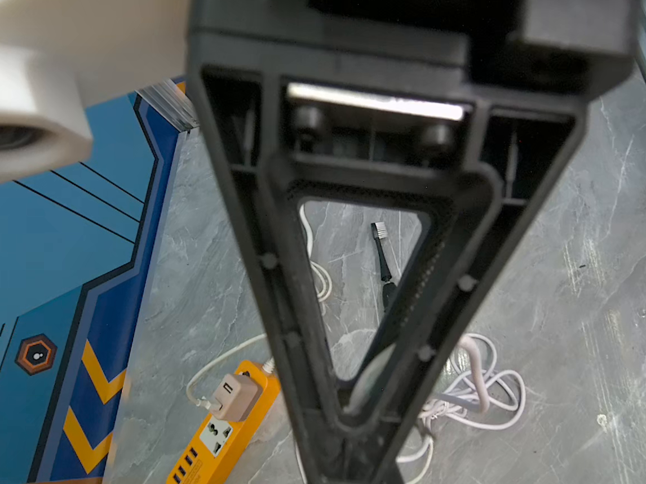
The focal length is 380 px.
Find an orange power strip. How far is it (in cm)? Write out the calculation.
Location: (194, 482)
Edge pixels: (201, 424), (243, 451)
Size in pixels = sqrt((243 - 201)^2 + (451 - 424)^2) = 50 px
True size: about 5.6 cm
Distance from the camera = focal length * true size / size in pixels = 380 * 5.6 / 50 = 42.6 cm
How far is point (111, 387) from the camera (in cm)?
55.7
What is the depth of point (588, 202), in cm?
41.3
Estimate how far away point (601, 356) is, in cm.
35.7
